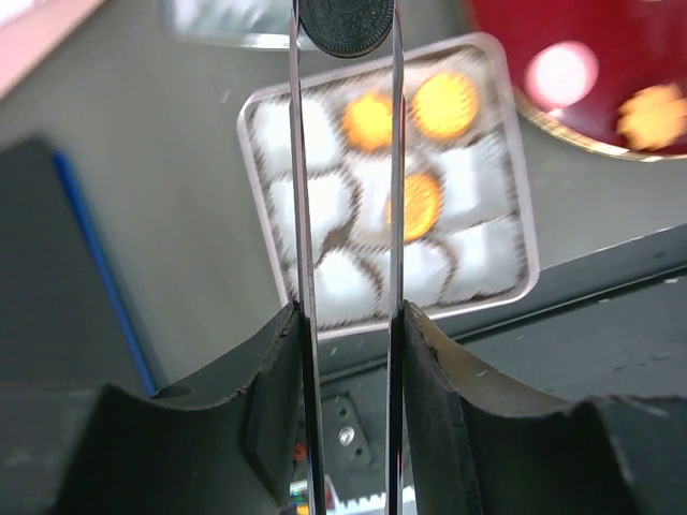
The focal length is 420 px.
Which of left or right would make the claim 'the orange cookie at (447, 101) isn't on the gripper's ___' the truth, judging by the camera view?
Left
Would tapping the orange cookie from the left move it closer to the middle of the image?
No
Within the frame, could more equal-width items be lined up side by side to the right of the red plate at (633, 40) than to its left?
No
